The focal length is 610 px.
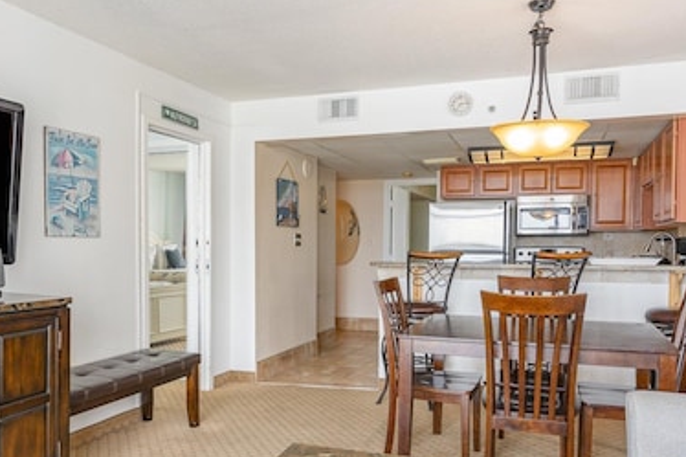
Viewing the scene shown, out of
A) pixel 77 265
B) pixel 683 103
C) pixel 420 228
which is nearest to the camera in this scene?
pixel 77 265

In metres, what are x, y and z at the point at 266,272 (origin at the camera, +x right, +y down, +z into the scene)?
(-0.68, 0.38, 5.31)

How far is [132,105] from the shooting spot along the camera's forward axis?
3826 mm

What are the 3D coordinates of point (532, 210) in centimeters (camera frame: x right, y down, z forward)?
(207, -21, 712)

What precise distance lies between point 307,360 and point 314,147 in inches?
82.8

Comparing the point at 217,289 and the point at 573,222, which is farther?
the point at 573,222

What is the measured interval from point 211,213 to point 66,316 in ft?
7.59

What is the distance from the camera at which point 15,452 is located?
2.28 meters

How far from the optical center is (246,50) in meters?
3.69

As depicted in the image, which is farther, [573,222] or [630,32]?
[573,222]

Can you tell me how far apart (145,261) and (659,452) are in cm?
297

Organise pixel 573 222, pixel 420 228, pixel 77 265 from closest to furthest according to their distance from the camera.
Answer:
pixel 77 265, pixel 573 222, pixel 420 228

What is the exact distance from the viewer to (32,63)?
3.03 metres

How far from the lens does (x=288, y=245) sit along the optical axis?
5792 millimetres

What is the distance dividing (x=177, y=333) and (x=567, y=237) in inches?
179

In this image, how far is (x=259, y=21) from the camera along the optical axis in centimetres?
320

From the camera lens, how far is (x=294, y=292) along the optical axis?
5.95 metres

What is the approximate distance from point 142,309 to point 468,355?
210 centimetres

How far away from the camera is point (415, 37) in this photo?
11.6 ft

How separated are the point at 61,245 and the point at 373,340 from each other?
480 cm

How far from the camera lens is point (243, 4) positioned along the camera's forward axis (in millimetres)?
2974

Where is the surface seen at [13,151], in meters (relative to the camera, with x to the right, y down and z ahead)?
(-1.46, -0.34, 2.55)

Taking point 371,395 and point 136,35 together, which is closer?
point 136,35
